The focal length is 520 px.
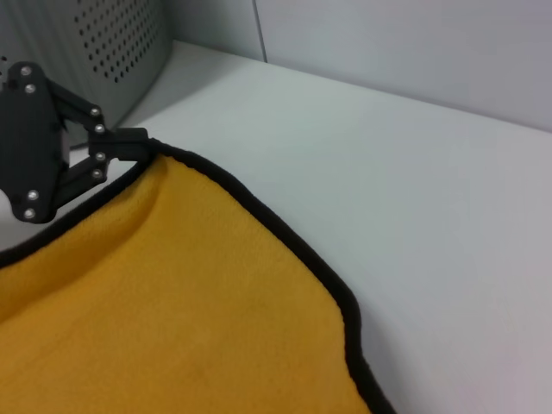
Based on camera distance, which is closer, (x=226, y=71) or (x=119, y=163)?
(x=119, y=163)

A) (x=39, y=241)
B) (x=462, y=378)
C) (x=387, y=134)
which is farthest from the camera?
(x=387, y=134)

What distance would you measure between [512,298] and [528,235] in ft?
0.17

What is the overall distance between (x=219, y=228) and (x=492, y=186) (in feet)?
0.58

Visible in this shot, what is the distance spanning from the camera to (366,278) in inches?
11.30

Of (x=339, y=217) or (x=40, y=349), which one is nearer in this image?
(x=40, y=349)

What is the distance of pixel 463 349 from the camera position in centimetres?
24.3

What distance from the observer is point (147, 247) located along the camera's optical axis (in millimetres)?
307

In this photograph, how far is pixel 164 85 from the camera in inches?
21.02

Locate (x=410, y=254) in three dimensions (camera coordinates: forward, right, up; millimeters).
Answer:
(297, 73, -26)

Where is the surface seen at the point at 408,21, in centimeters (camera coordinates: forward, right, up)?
(41.2, 9.9, 14.6)

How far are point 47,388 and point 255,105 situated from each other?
0.30 metres

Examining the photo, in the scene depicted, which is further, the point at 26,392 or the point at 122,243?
the point at 122,243

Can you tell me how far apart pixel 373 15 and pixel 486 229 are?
0.701 feet

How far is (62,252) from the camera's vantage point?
297 mm

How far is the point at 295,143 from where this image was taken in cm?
41.2

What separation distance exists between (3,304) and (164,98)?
0.28 metres

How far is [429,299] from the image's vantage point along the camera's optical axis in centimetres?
26.9

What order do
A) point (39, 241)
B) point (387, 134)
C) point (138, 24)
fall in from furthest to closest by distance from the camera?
point (138, 24)
point (387, 134)
point (39, 241)

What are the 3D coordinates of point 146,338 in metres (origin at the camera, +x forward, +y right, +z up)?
(0.263, -0.068, -0.065)

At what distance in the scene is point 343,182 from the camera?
0.36 metres

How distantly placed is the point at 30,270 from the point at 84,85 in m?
0.19

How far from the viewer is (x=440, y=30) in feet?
1.31
